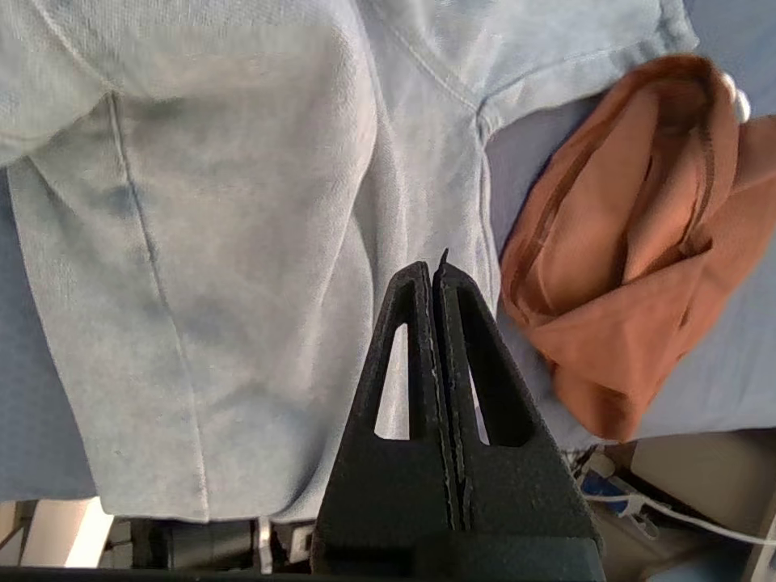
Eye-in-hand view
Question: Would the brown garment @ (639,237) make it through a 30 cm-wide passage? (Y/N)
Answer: Y.

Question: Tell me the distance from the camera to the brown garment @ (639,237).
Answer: About 36.7 cm.

